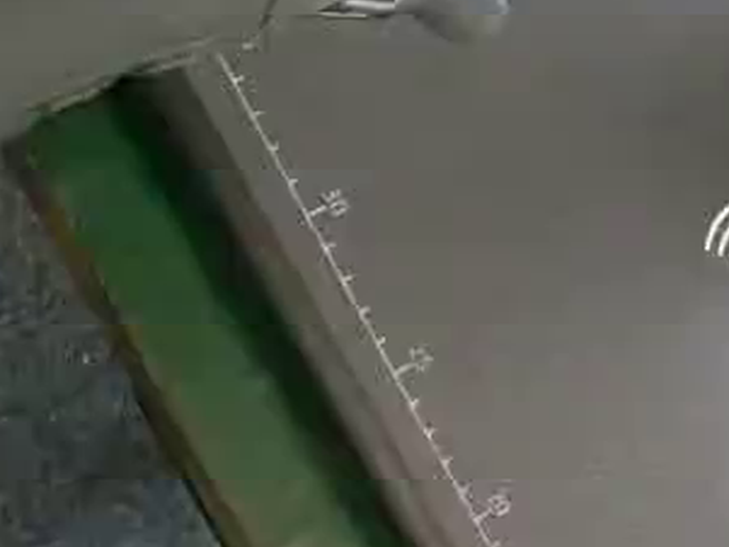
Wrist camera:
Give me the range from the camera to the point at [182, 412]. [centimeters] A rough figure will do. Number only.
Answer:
29
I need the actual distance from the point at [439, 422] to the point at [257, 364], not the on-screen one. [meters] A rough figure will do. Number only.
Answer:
0.05
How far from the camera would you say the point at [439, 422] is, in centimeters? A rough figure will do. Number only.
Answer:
28
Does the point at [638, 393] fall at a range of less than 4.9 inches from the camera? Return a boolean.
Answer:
false
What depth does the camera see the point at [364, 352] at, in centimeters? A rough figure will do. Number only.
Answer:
27
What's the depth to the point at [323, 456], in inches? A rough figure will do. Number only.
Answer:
12
